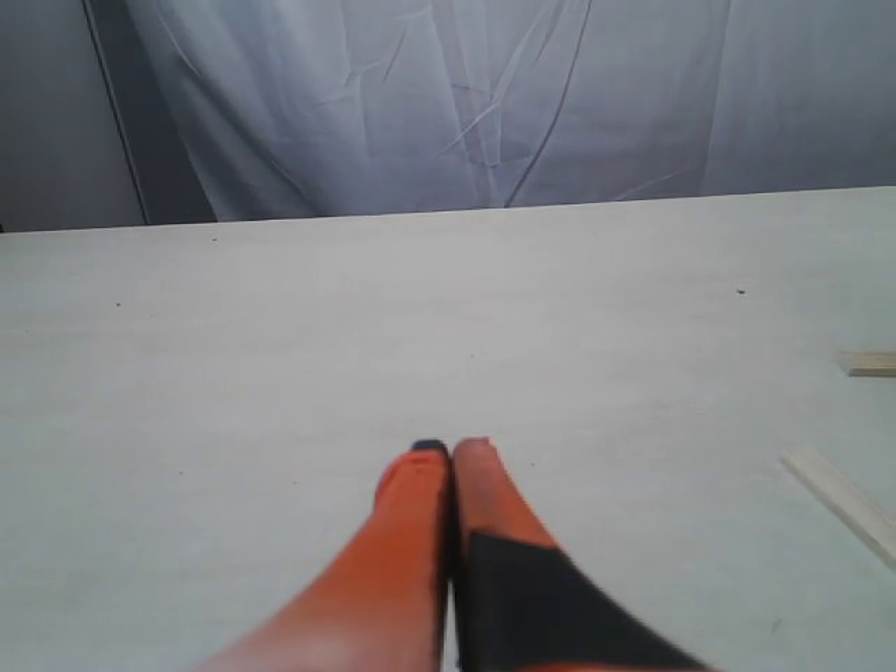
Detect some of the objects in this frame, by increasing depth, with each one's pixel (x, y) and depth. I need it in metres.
wooden stick: [847, 501], 0.350 m
wooden stick: [877, 364], 0.448 m
gray curtain: [282, 108], 0.802 m

